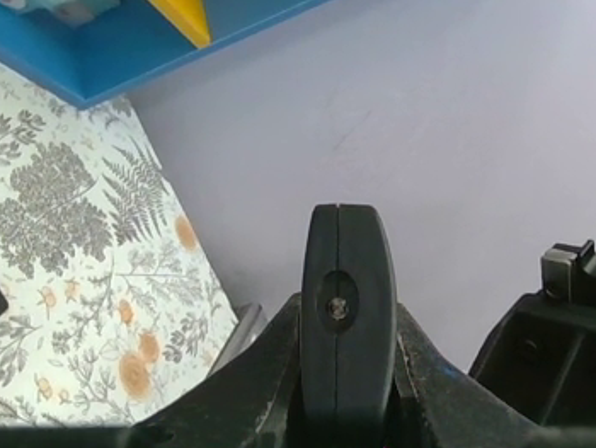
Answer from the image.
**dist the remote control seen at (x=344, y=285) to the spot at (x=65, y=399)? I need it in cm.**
43.4 cm

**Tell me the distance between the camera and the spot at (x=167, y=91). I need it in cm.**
77.5 cm

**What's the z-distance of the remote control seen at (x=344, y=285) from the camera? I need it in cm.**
9.4 cm

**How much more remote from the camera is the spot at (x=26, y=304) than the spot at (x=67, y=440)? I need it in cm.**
44.1 cm

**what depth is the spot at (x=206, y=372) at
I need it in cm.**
67.7 cm

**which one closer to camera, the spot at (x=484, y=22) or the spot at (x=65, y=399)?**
The spot at (x=65, y=399)

